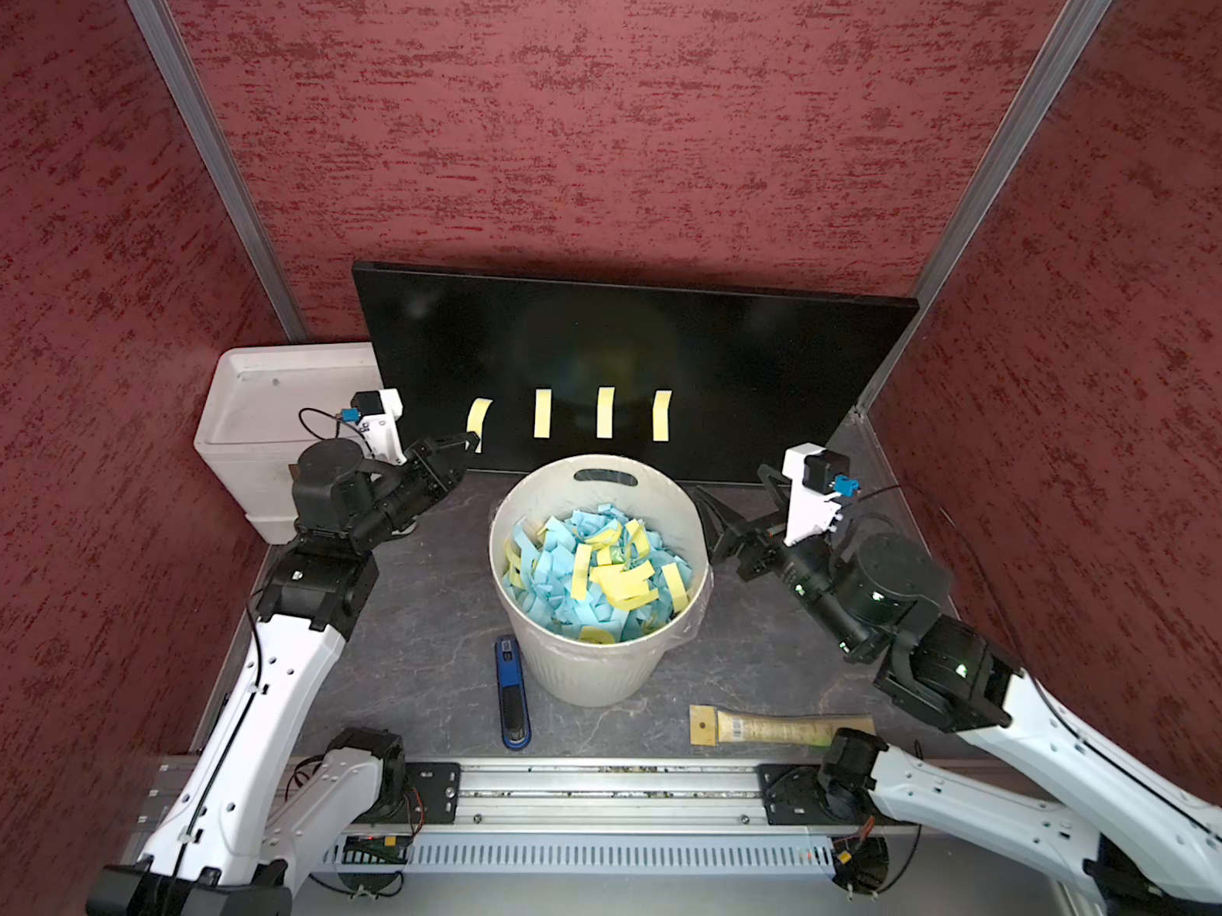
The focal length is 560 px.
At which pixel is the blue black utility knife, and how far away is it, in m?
(509, 670), 0.830 m
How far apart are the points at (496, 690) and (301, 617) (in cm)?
43.8
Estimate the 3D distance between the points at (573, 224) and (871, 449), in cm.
78.8
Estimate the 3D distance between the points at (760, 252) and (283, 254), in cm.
85.4
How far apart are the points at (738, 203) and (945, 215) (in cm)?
36.2
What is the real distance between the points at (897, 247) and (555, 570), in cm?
83.1
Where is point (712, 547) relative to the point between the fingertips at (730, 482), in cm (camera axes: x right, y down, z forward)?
-3.2, 6.3, -4.7
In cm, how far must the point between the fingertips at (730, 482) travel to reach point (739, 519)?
9.2
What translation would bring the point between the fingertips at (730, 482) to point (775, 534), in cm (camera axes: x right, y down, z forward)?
1.5, 4.3, -9.3
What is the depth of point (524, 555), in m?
0.771
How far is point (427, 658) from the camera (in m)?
0.873
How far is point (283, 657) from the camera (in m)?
0.455
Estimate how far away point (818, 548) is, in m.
0.527
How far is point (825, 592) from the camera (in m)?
0.503
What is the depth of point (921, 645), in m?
0.454
